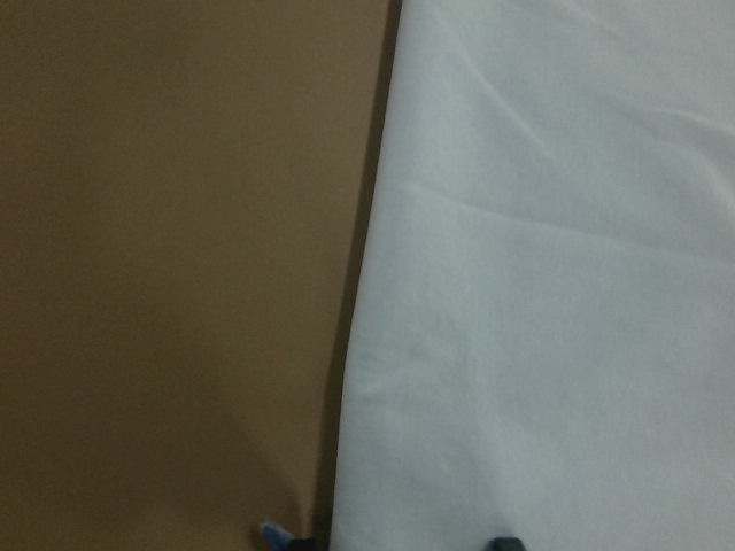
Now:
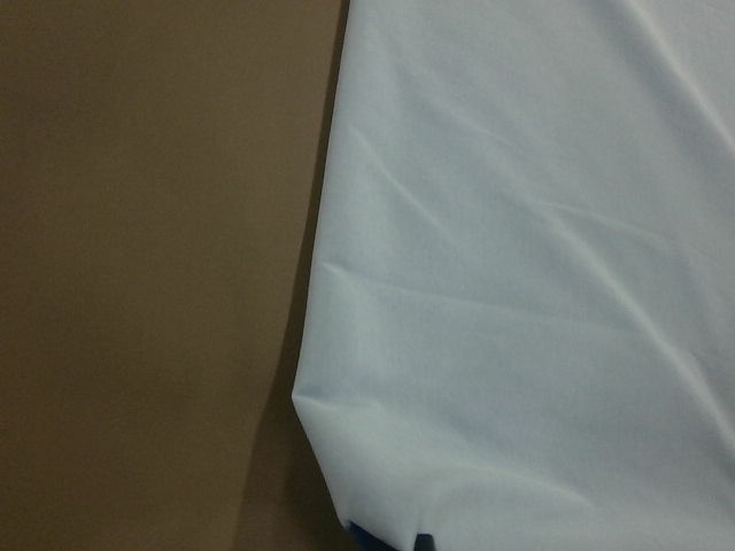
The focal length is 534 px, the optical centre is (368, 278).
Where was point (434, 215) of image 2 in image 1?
[527, 120]
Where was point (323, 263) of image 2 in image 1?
[390, 177]
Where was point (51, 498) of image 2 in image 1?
[70, 451]
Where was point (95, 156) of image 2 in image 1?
[111, 35]
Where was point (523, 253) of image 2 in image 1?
[632, 171]
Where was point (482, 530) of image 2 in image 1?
[576, 501]
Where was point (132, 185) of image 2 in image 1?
[157, 73]
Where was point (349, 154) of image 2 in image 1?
[424, 40]
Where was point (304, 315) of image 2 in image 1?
[368, 240]
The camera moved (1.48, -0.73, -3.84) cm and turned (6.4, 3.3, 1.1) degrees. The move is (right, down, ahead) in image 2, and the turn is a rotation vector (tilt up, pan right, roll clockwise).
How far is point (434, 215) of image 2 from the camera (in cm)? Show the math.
Match in image 1: (527, 120)
Lens distortion: small
Without the rotation = (527, 120) rotated by (-6.4, -3.3, -1.1) degrees = (488, 182)
Disparity in x = 488 - 434 = 54 px
Pixels from centre = 488 - 368 = 120 px
Depth = (focal length * move right - pixels from centre * move ahead) / disparity = (534 * 1.48 - 120 * (-3.84)) / 54 = (790.32 - (-460.8)) / 54 = 1251.12 / 54 = 23.2 cm
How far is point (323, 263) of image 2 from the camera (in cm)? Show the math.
Match in image 1: (390, 177)
Lens distortion: small
Without the rotation = (390, 177) rotated by (-6.4, -3.3, -1.1) degrees = (358, 238)
Disparity in x = 358 - 323 = 35 px
Pixels from centre = 358 - 368 = -10 px
Depth = (focal length * move right - pixels from centre * move ahead) / disparity = (534 * 1.48 - (-10) * (-3.84)) / 35 = (790.32 - 38.4) / 35 = 751.92 / 35 = 21.5 cm
